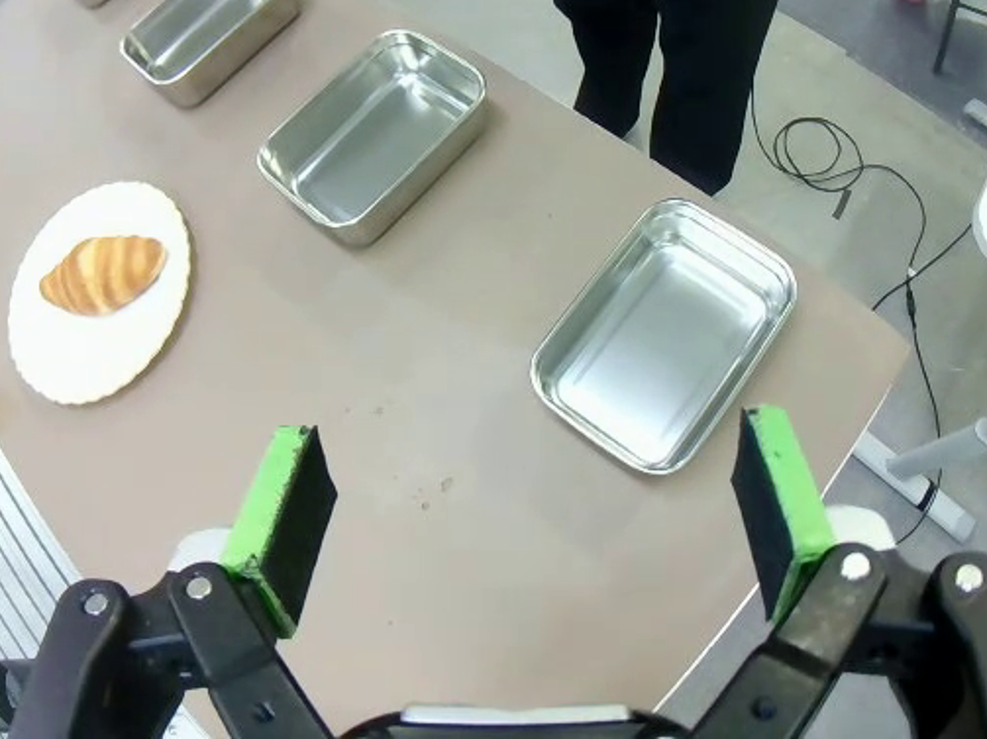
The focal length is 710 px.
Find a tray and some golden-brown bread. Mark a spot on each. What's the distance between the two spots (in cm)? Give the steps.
Tray: at (642, 365), depth ≈ 52.2 cm
Golden-brown bread: at (106, 273), depth ≈ 56.4 cm
Difference across the image ≈ 46.4 cm
Depth difference = 56.4 − 52.2 = 4.2 cm
Total distance = √(difference across the image² + depth difference²) = √(46.4² + 4.2²) = 46.6 cm
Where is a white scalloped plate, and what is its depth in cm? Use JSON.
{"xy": [75, 361], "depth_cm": 55.9}
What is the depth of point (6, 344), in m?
0.588
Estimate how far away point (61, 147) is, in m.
0.676
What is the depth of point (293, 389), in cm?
54.1
